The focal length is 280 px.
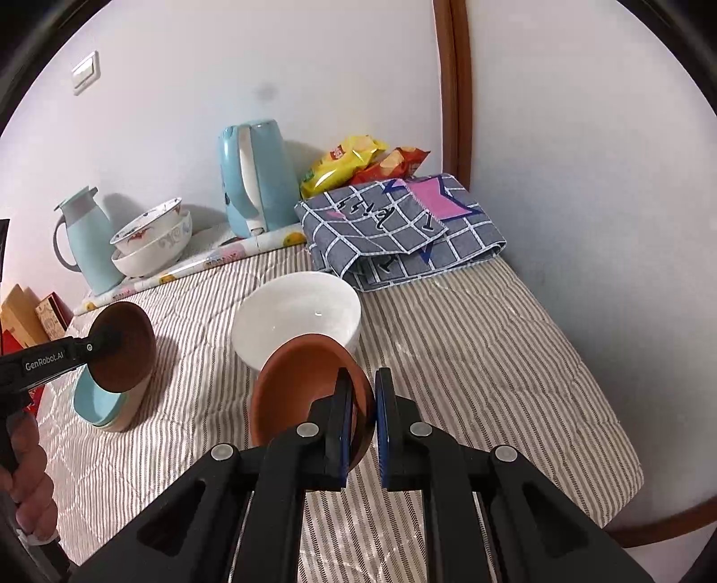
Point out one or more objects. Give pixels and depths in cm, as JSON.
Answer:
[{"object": "orange-brown bowl", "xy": [299, 385], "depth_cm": 12.4}, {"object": "white bowl", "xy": [297, 314], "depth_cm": 28.7}]

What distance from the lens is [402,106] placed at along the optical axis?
48.5 cm

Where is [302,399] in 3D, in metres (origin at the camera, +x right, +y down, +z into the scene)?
(-0.029, 0.044, 0.123)

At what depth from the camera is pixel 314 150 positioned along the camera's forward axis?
0.514 meters

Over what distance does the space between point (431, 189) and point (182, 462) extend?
19.10 inches

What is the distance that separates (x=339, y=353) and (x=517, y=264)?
1.692 ft

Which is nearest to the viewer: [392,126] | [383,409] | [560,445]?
[383,409]

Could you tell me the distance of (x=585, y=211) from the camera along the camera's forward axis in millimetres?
287

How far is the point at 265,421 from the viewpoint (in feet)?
0.368

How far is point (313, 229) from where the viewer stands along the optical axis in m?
0.354

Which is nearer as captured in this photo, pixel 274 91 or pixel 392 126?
pixel 274 91

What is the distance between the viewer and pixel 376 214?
1.265 feet

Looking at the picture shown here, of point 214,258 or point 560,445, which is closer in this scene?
point 560,445

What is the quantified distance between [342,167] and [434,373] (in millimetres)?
386

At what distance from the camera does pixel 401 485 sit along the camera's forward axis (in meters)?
0.064

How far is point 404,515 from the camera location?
0.546 feet

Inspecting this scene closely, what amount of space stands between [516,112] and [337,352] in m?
0.508

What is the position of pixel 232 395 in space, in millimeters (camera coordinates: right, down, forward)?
(-137, 92, 253)
